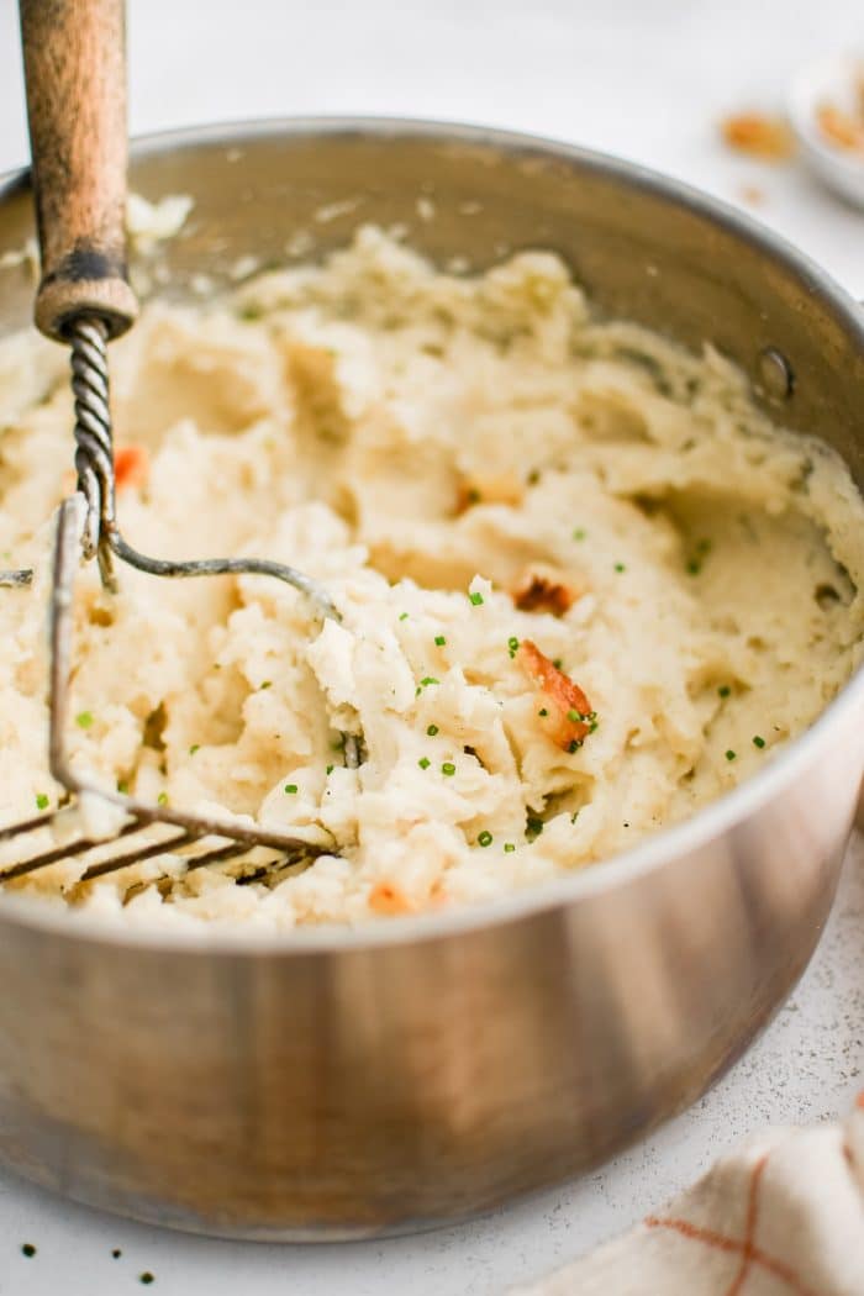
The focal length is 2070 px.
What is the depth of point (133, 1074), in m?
0.41
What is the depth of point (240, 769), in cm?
51.1
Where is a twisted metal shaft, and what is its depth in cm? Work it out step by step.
Position in the image: (93, 428)
Edge pixels: (87, 316), (95, 554)
Apparent size = √((95 - 87)² + (554 - 316)²) = 238 px
True size ≈ 5.8 cm
Distance = focal length · true size / apparent size = 2070 · 5.8 / 238 = 50.4 cm
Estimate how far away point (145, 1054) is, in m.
0.41
